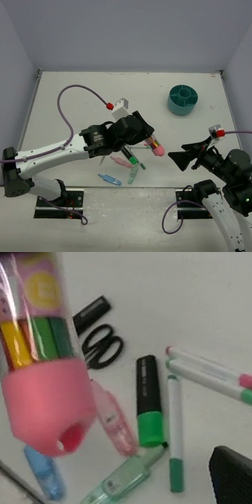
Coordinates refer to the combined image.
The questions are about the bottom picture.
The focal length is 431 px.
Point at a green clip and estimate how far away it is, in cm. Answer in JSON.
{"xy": [119, 486], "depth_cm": 42.4}
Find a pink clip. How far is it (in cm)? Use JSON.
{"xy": [113, 422], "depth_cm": 45.9}
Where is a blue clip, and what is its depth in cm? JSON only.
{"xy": [45, 473], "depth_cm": 47.9}
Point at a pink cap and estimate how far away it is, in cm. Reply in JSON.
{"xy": [48, 401], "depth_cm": 18.7}
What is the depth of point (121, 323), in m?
0.532
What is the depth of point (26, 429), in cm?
18.9
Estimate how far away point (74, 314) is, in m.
0.586
